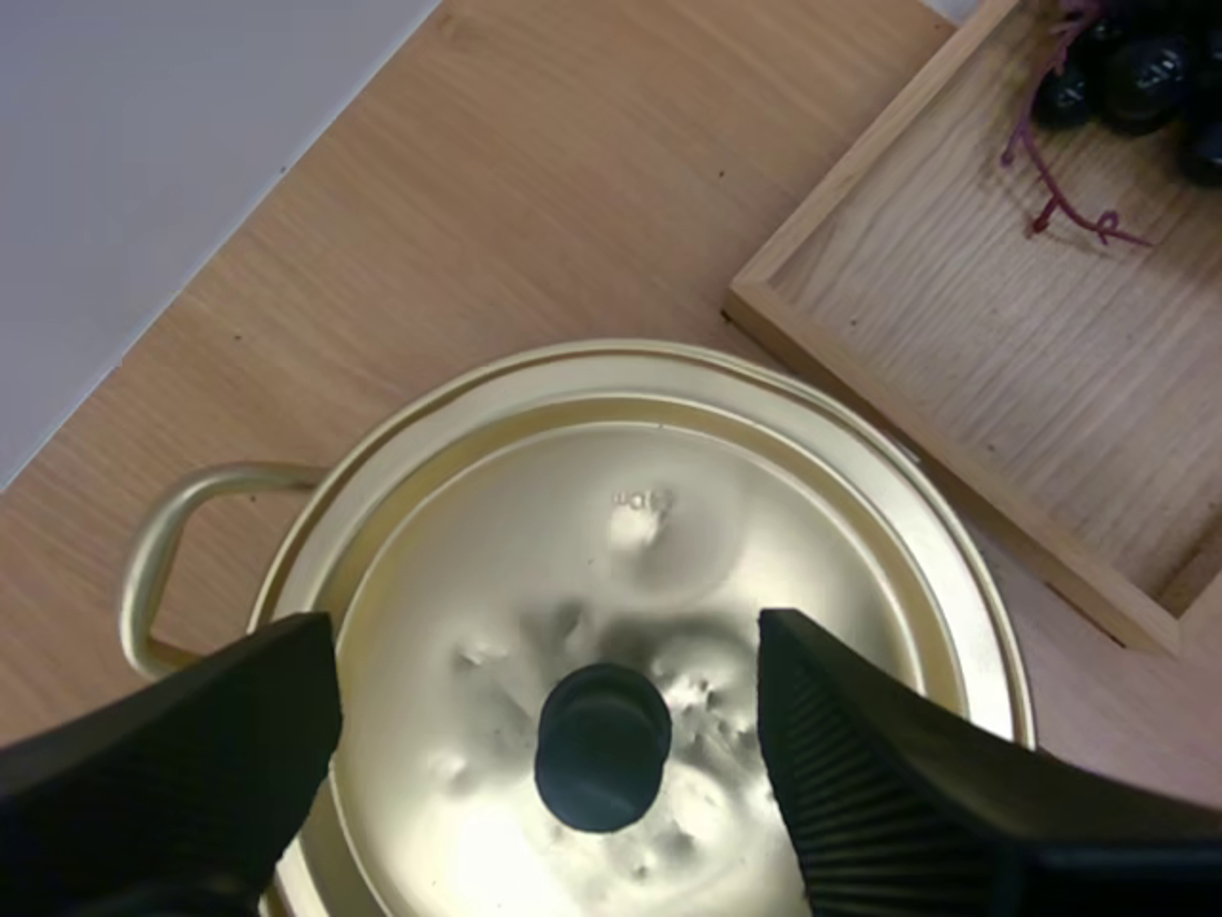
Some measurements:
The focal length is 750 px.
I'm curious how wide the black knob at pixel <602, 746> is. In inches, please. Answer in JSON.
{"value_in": 1.0}

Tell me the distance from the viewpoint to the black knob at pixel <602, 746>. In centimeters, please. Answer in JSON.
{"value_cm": 13.2}

